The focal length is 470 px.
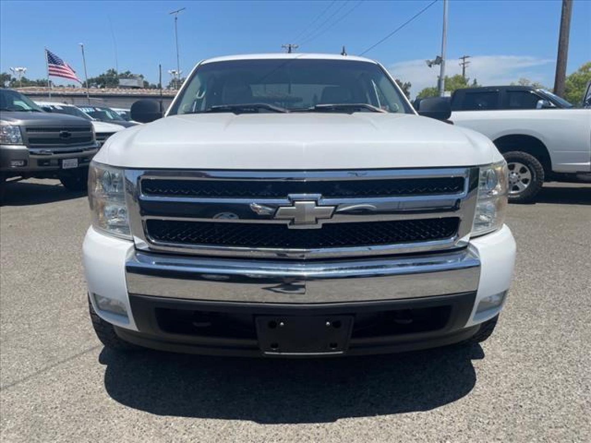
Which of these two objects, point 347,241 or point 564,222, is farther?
point 564,222

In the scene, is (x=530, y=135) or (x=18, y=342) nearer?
(x=18, y=342)

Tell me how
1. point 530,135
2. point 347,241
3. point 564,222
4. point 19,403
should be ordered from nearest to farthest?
point 347,241 → point 19,403 → point 564,222 → point 530,135

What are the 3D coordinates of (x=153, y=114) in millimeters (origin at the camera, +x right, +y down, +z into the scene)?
(-1090, -825, 3629)

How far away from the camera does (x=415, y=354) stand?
278 cm

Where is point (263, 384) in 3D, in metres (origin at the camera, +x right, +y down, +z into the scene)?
(-0.17, 0.87, 2.50)

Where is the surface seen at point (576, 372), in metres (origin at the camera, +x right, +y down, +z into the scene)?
(1.53, 0.82, 2.57)

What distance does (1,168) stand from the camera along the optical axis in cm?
766

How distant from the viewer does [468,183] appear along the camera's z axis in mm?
2043

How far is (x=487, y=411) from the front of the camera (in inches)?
89.2

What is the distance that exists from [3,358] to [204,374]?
1.24m

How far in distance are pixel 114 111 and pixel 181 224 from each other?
16413mm

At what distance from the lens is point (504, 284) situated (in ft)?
7.10

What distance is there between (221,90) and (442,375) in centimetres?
254

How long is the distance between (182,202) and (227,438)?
3.52 feet

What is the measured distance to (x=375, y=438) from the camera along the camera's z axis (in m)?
2.10

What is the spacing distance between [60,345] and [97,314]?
0.82m

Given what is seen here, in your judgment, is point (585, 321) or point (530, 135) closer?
point (585, 321)

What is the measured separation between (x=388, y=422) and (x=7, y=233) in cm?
556

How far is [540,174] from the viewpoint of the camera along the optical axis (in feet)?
24.1

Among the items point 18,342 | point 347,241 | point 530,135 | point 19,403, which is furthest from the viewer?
point 530,135

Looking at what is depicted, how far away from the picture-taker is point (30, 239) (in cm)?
558

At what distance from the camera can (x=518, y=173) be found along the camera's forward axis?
7477 millimetres
